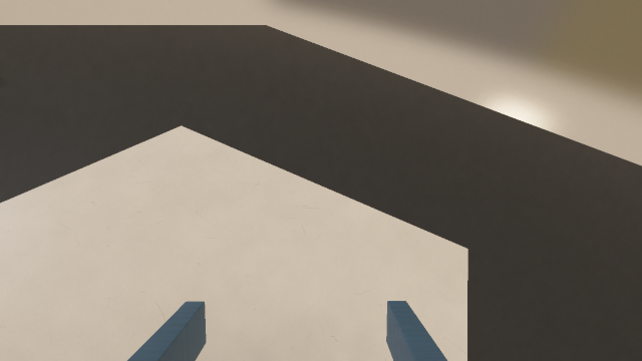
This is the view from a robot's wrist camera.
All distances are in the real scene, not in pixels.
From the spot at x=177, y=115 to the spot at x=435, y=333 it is two hundred thirty-two centimetres.
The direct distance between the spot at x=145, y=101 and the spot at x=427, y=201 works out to two hundred twenty-one centimetres.
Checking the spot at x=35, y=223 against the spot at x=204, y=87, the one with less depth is the spot at x=35, y=223.
